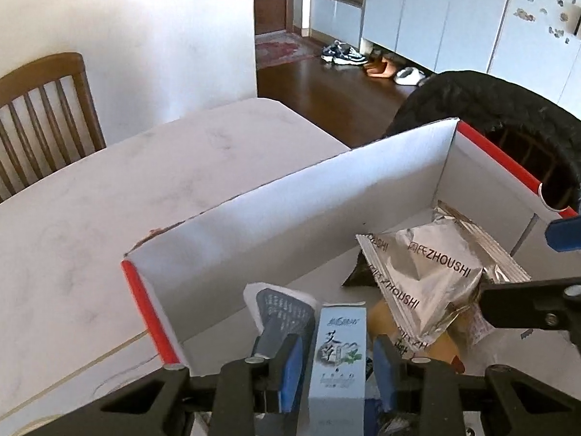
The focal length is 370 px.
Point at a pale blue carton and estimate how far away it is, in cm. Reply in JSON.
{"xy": [339, 360], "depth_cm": 20.4}
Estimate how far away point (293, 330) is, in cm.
21.1
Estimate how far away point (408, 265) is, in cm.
24.4
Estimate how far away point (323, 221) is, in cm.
27.7
